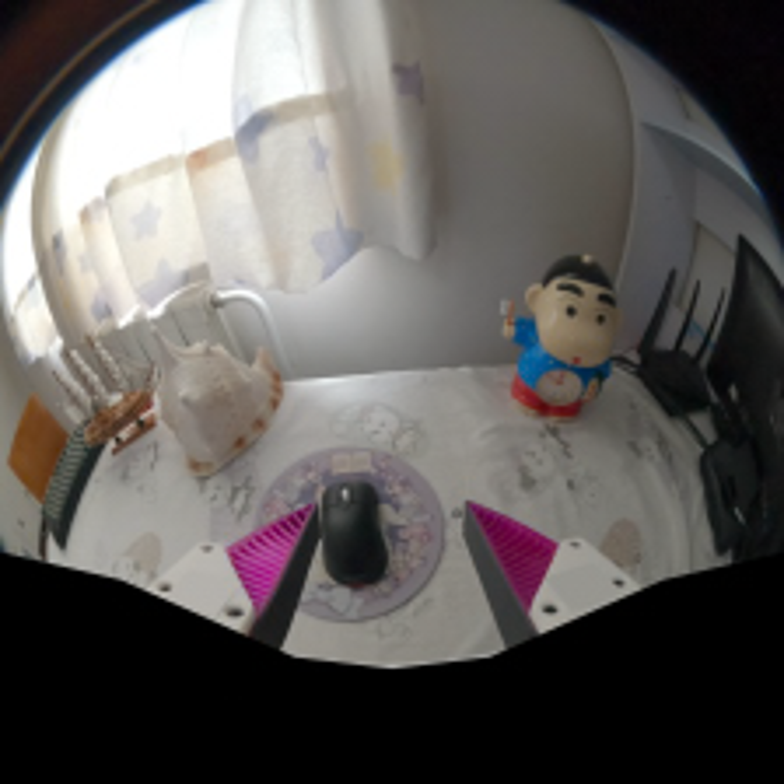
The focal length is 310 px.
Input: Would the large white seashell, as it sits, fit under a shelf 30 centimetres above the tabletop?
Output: Yes
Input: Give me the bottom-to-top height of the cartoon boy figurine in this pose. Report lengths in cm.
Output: 21.9
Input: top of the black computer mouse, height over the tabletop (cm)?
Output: 4.2
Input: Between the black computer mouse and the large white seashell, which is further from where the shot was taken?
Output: large white seashell
